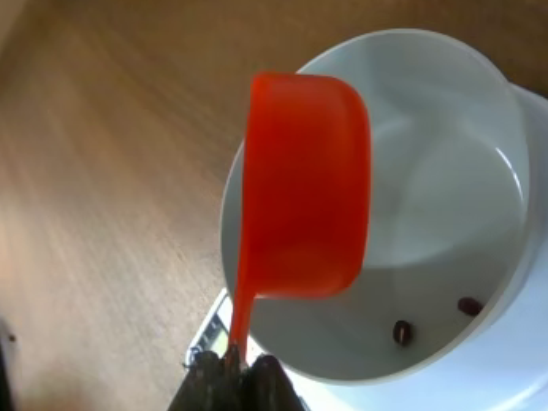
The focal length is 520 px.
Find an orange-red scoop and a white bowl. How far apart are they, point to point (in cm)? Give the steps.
Orange-red scoop: at (308, 126), depth ≈ 11.6 cm
White bowl: at (449, 192), depth ≈ 19.2 cm
Difference across the image ≈ 6.4 cm
Depth difference = 19.2 - 11.6 = 7.6 cm
Total distance = sqrt(difference across the image^2 + depth difference^2) = sqrt(6.4^2 + 7.6^2) = 9.9 cm
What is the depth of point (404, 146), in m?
0.21
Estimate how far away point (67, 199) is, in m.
0.52
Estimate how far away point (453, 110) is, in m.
0.19
